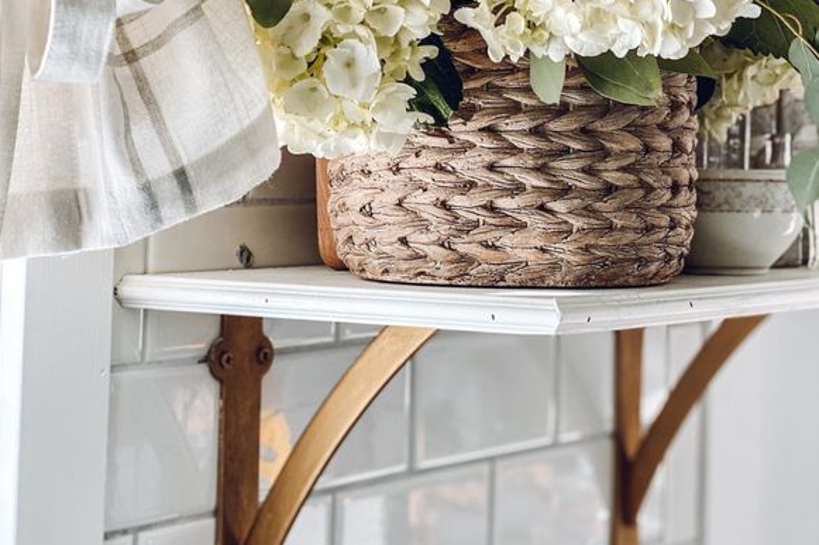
[INFO] the woven seagrass basket max extent: 0.2 metres
